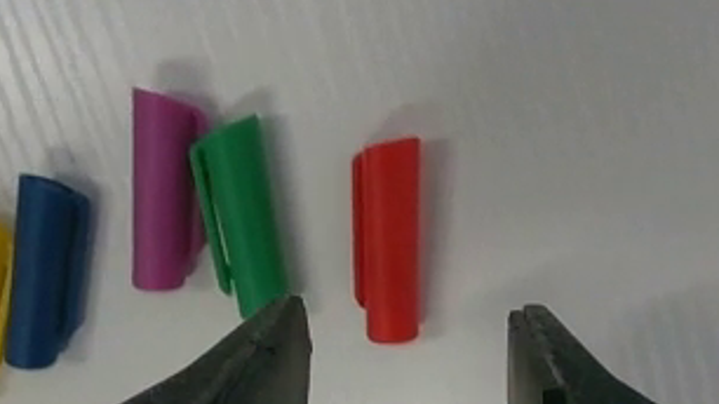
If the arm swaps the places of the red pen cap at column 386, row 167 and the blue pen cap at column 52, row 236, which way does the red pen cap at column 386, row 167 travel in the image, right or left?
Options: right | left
left
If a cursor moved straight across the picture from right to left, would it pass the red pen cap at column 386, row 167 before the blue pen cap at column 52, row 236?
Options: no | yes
yes
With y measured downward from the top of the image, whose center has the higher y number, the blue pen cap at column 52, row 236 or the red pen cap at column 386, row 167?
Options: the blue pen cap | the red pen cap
the blue pen cap
